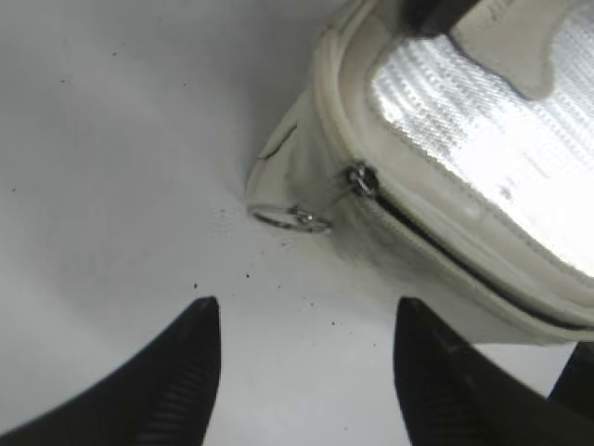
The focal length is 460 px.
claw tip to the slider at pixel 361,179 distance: 1.8 in
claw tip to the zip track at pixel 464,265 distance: 2.0 in
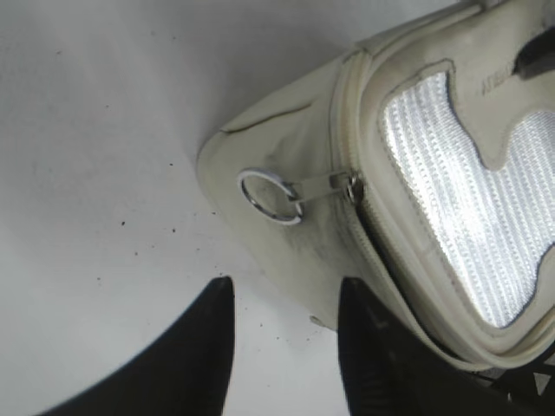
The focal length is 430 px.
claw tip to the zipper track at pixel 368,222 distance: 1.8 in
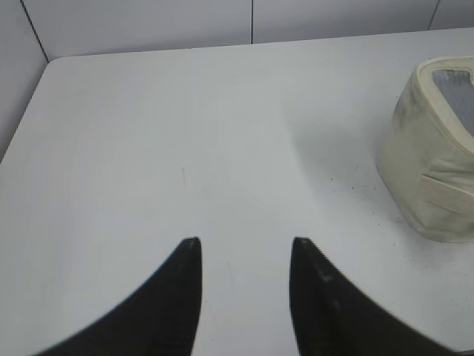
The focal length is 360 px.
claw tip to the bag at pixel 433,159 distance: 11.1 in
